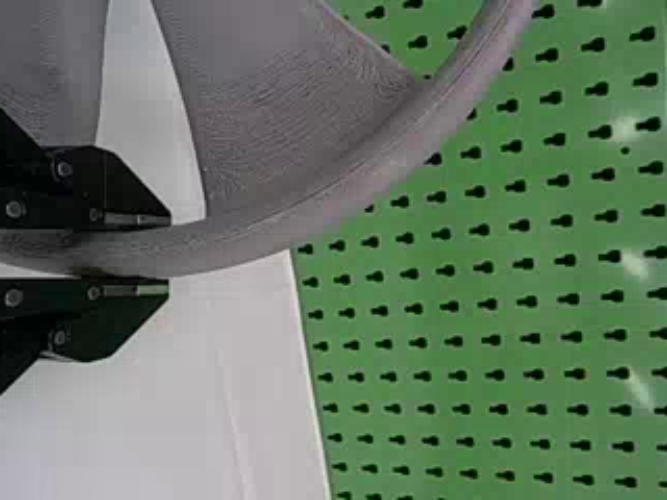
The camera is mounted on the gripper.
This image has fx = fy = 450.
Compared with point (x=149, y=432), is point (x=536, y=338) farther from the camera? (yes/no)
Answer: yes
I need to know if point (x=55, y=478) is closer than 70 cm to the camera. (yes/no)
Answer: yes
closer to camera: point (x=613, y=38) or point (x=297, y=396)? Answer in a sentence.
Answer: That's point (x=613, y=38).
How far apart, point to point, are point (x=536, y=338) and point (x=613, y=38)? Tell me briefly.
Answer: 37.0 cm
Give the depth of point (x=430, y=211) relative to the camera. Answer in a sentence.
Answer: I'd say 59.7 cm.
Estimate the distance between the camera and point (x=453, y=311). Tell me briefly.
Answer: 60.8 cm, roughly.
